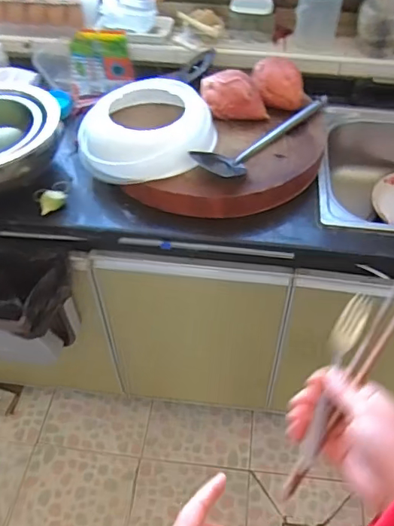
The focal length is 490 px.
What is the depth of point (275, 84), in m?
0.92
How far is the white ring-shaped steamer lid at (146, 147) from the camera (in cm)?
88.1
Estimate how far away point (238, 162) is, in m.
0.86
